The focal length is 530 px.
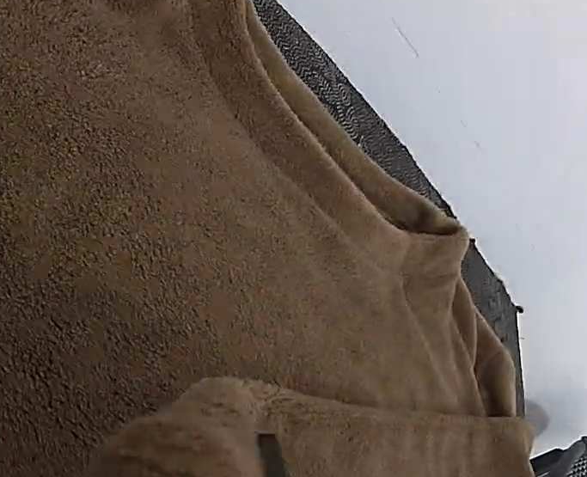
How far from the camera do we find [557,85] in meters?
0.422

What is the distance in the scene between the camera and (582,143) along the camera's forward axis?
1.513ft

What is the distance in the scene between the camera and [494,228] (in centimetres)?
57.4

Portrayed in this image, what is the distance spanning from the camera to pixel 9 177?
121 millimetres

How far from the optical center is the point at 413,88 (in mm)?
453

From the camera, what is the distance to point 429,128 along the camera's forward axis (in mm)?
486

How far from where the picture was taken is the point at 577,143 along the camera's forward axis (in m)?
0.463
